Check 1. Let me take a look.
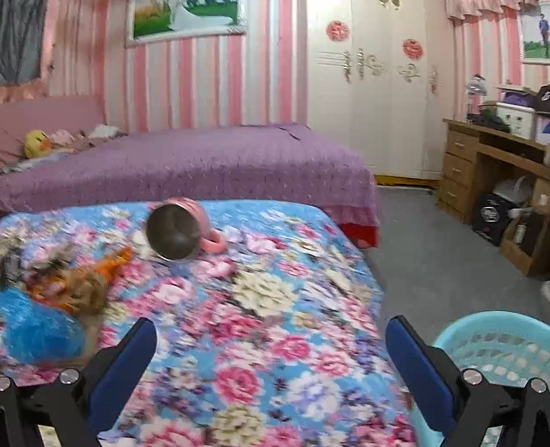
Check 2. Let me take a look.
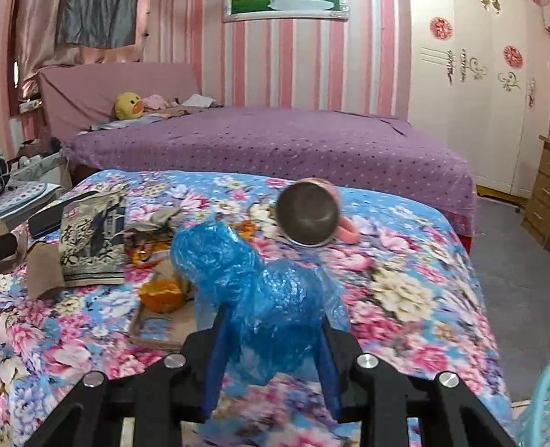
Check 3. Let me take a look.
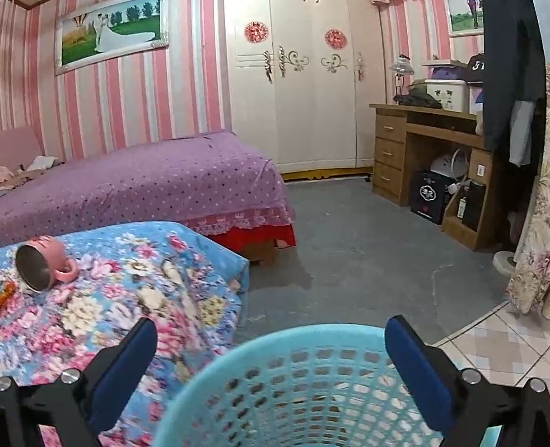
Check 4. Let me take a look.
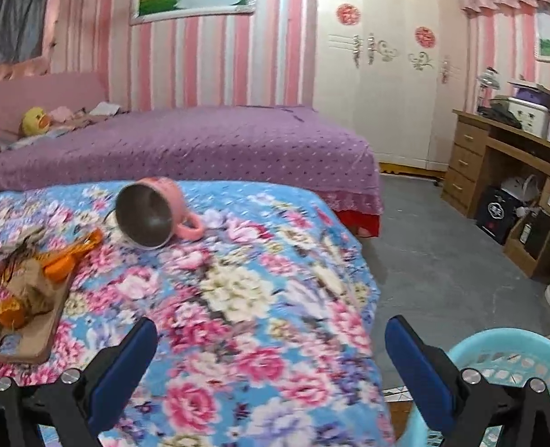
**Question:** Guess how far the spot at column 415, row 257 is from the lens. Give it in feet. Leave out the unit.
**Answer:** 3.9

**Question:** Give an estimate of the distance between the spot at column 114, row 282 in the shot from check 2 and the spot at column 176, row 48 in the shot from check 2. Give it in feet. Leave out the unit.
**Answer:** 10.3

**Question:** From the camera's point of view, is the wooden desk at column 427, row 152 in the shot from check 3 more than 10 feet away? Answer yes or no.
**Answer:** No

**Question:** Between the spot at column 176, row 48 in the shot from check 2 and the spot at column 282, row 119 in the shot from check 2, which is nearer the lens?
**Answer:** spot at column 282, row 119 in the shot from check 2

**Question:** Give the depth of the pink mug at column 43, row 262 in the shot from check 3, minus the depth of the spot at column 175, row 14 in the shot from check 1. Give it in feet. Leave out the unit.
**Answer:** -6.2

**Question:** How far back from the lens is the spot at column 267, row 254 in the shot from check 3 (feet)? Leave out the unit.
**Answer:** 3.9

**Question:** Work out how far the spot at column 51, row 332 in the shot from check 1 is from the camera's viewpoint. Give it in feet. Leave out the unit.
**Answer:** 0.5

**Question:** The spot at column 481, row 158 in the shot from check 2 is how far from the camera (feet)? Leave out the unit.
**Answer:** 6.3

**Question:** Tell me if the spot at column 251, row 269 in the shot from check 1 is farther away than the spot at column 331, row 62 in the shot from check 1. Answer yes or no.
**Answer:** No

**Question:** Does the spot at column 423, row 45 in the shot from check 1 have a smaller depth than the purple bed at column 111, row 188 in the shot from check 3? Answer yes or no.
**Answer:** No

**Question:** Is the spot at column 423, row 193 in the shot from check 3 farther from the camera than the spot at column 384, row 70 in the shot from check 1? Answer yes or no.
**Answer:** No

